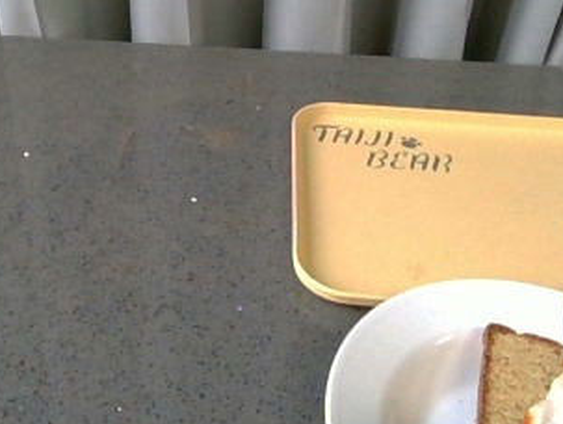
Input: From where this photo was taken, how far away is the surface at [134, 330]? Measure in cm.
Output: About 41.7 centimetres
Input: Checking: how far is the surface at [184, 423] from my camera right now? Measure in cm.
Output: About 37.3 centimetres
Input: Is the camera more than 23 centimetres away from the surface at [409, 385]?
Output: Yes
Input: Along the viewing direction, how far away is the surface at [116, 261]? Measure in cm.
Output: About 46.0 centimetres
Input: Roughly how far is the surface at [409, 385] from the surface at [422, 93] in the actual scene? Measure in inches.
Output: About 13.6 inches
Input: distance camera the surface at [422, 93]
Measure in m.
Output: About 0.670 metres
